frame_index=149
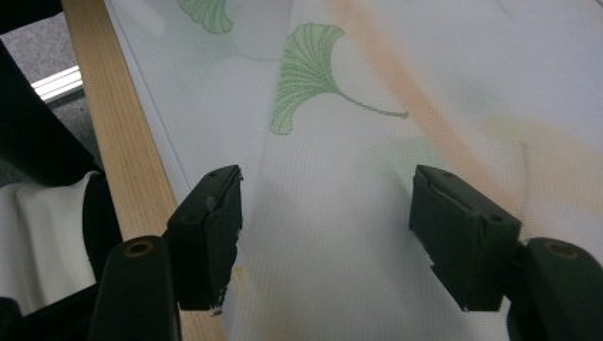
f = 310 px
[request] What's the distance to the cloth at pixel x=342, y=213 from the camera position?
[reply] 11.0 centimeters.
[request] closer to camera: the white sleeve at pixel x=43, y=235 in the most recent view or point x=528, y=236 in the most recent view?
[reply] Point x=528, y=236 in the most recent view.
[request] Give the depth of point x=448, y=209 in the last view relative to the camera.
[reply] 7.4 centimeters.
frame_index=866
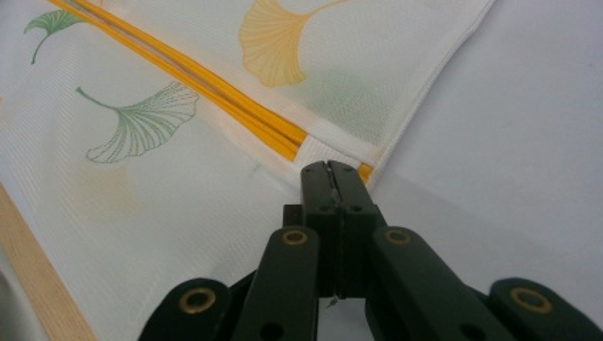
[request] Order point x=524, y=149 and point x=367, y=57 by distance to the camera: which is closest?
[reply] Point x=524, y=149.
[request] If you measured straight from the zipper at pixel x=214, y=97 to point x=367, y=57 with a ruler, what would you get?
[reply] 7.0 centimeters.
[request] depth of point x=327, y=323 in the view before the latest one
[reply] 9.8 centimeters.
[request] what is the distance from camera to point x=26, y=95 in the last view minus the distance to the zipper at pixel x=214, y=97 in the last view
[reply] 4.1 centimeters.
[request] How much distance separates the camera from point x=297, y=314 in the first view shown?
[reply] 9.9 centimeters.
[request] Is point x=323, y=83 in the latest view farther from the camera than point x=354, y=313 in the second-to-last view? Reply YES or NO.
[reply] YES.
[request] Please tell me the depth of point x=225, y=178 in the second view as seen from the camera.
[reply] 11.1 centimeters.
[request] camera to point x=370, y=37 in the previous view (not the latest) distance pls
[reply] 13.6 centimeters.
